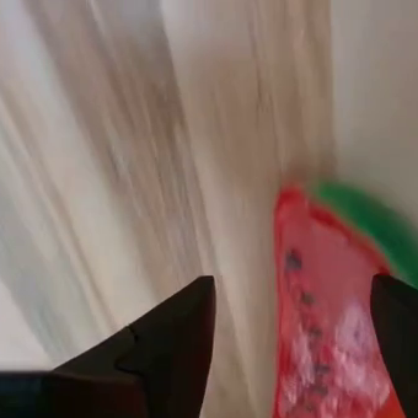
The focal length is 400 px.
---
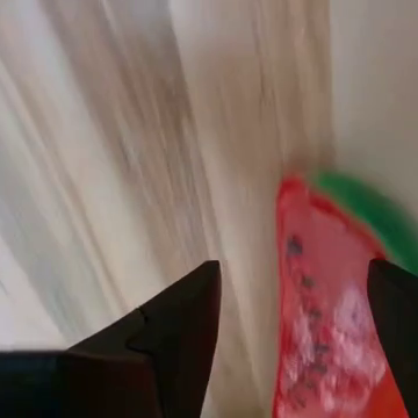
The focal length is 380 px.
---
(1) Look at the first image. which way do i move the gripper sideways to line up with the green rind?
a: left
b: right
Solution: b
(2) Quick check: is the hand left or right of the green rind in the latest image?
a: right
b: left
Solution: b
